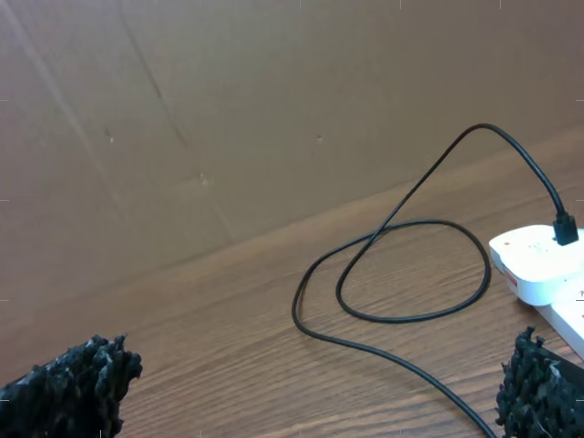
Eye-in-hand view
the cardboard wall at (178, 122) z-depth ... 59.3 centimetres
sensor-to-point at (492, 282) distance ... 35.5 centimetres
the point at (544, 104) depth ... 56.5 centimetres
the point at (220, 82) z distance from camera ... 56.9 centimetres
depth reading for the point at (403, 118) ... 58.0 centimetres
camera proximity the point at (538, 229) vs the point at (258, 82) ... The point at (538, 229)
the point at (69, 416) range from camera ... 7.9 centimetres
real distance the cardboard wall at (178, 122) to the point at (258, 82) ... 13.4 centimetres
